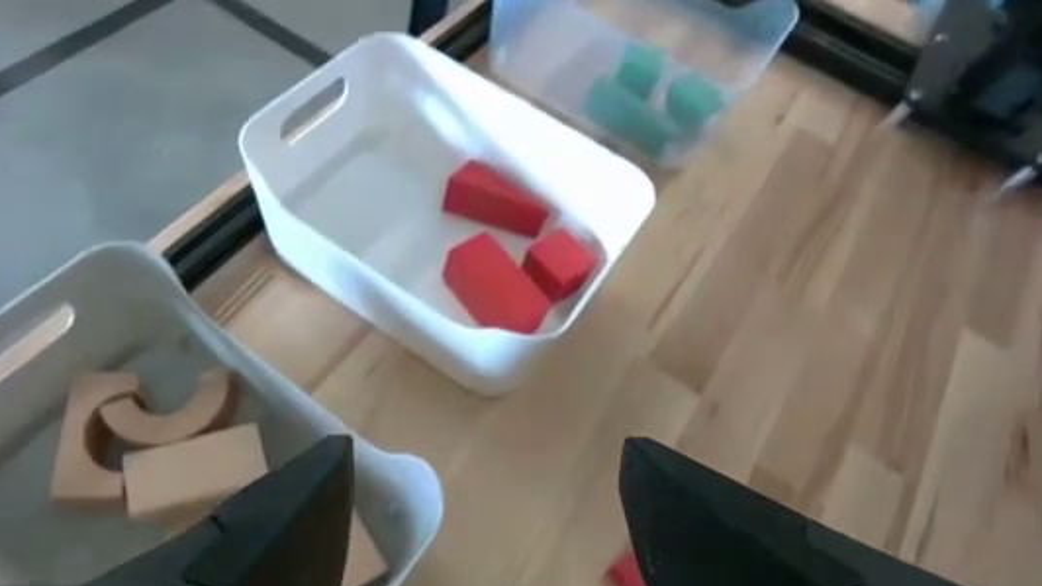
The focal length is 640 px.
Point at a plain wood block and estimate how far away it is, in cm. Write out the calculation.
Location: (187, 473)
Edge pixels: (126, 488), (264, 455)
Span in the image = √((264 − 126)² + (488 − 455)²) = 142 px
Physical span ≈ 6.1 cm
Distance = focal length × physical span ÷ span in the image = 640 × 6.1 ÷ 142 = 27.5 cm
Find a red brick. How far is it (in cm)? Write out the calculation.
Location: (490, 285)
Edge pixels: (469, 311), (518, 268)
Span in the image = √((518 − 469)² + (311 − 268)²) = 65 px
Physical span ≈ 3.7 cm
Distance = focal length × physical span ÷ span in the image = 640 × 3.7 ÷ 65 = 36.4 cm
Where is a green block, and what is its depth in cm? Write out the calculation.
Location: (696, 97)
Edge pixels: (676, 80), (710, 118)
Span in the image = √((710 − 676)² + (118 − 80)²) = 51 px
Physical span ≈ 3.5 cm
Distance = focal length × physical span ÷ span in the image = 640 × 3.5 ÷ 51 = 43.9 cm
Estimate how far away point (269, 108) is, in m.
0.337
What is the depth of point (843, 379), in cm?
40.3
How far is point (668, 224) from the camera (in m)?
0.448
